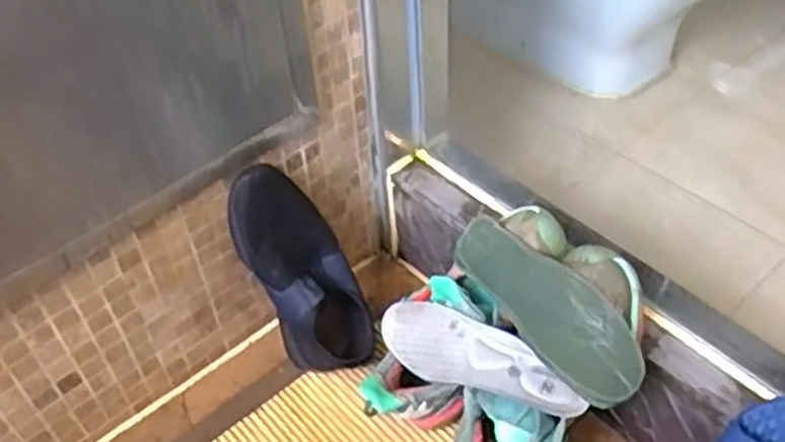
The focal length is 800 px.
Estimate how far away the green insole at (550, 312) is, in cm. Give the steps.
Opposite edges: (471, 220), (634, 394)
Physical size across the line of sight ≈ 24.0 cm
Apparent size = √((634 − 471)² + (394 − 220)²) = 238 px
Depth = focal length × physical size ÷ apparent size = 800 × 24.0 ÷ 238 = 80.7 cm
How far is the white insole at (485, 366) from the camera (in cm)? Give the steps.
Opposite edges: (380, 326), (588, 404)
Physical size across the line of sight ≈ 22.3 cm
Apparent size = √((588 − 380)² + (404 − 326)²) = 222 px
Depth = focal length × physical size ÷ apparent size = 800 × 22.3 ÷ 222 = 80.4 cm
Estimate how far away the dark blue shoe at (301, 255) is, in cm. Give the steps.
Opposite edges: (249, 166), (349, 368)
Physical size across the line of sight ≈ 25.4 cm
Apparent size = √((349 − 249)² + (368 − 166)²) = 225 px
Depth = focal length × physical size ÷ apparent size = 800 × 25.4 ÷ 225 = 90.3 cm
